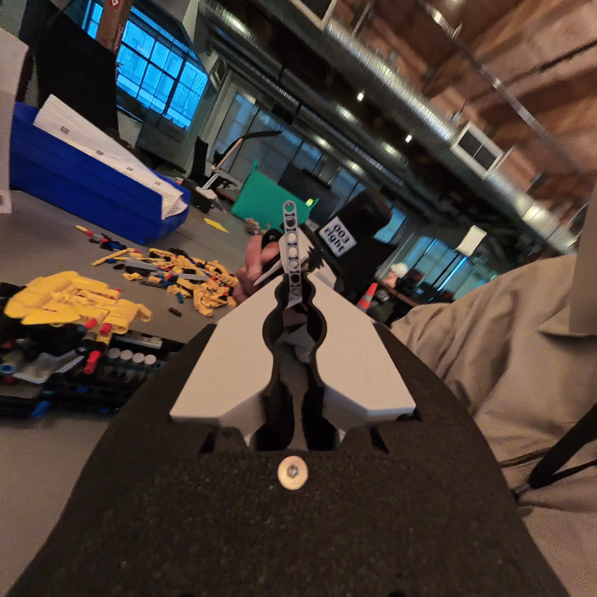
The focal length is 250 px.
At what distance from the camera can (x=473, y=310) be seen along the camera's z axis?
0.404 m

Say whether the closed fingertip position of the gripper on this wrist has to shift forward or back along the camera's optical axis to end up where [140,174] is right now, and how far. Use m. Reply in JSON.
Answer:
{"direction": "forward", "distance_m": 0.394}

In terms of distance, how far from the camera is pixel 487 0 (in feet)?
7.654

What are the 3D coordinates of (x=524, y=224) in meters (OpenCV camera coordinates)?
(3.443, -1.137, 3.823)

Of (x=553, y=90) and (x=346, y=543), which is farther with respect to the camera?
(x=553, y=90)

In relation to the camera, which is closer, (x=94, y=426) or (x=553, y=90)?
(x=94, y=426)

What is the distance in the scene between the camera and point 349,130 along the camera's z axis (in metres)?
4.823

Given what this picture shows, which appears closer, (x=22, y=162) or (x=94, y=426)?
(x=94, y=426)

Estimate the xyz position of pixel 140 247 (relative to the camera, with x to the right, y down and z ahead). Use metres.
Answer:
(-0.286, -0.093, 0.452)

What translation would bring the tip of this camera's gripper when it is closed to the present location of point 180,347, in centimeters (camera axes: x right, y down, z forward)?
(-11.5, 6.2, 9.0)

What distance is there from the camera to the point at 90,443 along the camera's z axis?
0.167 m

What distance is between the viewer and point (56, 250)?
0.317 m

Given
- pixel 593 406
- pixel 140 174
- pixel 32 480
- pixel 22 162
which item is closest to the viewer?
pixel 32 480

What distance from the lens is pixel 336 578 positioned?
0.038 meters

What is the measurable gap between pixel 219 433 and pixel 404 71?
4.839 meters

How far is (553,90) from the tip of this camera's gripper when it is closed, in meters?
4.355

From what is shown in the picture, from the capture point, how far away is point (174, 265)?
417 millimetres

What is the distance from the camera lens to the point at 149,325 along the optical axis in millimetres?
294

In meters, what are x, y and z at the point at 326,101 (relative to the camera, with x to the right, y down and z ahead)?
(0.509, -3.529, 4.480)

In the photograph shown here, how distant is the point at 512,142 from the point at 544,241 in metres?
1.604

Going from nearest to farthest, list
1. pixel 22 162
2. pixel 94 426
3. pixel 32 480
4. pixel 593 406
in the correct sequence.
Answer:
pixel 32 480 < pixel 94 426 < pixel 593 406 < pixel 22 162

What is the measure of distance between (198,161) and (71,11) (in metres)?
3.717

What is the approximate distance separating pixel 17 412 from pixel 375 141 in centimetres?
567.5

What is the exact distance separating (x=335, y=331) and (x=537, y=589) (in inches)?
2.63

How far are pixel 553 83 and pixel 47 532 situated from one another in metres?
4.433

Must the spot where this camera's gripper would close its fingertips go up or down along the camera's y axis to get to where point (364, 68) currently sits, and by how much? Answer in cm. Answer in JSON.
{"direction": "up", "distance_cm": 264.7}

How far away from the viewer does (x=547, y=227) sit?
3783 mm
